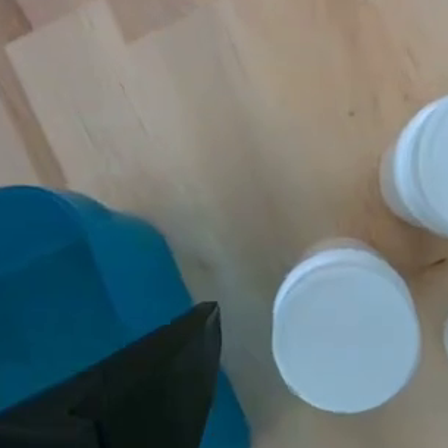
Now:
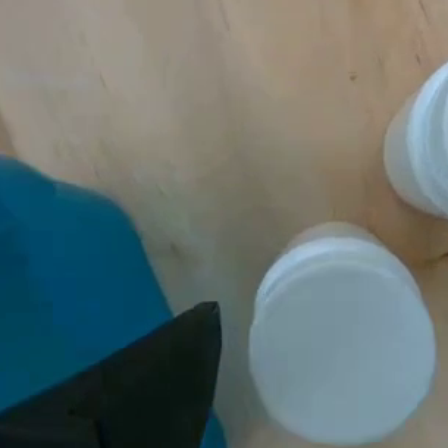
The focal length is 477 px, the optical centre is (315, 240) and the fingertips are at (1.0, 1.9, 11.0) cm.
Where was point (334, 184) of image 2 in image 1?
[336, 204]
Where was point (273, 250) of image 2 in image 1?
[288, 261]
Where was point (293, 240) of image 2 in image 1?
[304, 252]
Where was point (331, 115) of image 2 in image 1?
[333, 146]
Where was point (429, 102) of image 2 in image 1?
[410, 141]
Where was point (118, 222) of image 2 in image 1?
[155, 240]
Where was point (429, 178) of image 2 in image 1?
[413, 200]
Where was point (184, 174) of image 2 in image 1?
[208, 197]
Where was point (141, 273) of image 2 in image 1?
[175, 283]
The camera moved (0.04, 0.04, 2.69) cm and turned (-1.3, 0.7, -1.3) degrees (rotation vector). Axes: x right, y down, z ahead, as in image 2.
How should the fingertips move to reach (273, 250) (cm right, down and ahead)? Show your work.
Match in image 1: (288, 261)
Lens distortion: small
Without the rotation = (288, 261) rotated by (1.3, -0.7, 1.3) degrees = (282, 249)
Disparity in x = 282 - 273 = 9 px, too small to triangulate
Estimated depth ~ 16.2 cm
Right of the camera = (x - centre x) * depth / focal length = (273 - 315) * 16.2 / 477 = -1.4 cm
Down from the camera = (y - centre y) * depth / focal length = (250 - 240) * 16.2 / 477 = 0.3 cm
Offset = (right, down, depth) - fingertips = (-1.4, 0.3, 16.2) - (1.0, 1.9, 11.0) = (-2.4, -1.6, 5.2) cm
Would closing now pinch that exact spot? no
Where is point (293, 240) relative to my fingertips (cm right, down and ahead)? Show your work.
Match in image 1: (304, 252)
Lens distortion: small
Without the rotation = (304, 252) rotated by (1.3, -0.7, 1.3) degrees = (298, 241)
Disparity in x = 298 - 293 = 5 px, too small to triangulate
Estimated depth ~ 16.1 cm
Right of the camera = (x - centre x) * depth / focal length = (293 - 315) * 16.1 / 477 = -0.7 cm
Down from the camera = (y - centre y) * depth / focal length = (240 - 240) * 16.1 / 477 = 0.0 cm
Offset = (right, down, depth) - fingertips = (-0.7, 0.0, 16.1) - (1.0, 1.9, 11.0) = (-1.7, -1.9, 5.1) cm
Would closing now pinch that exact spot? no
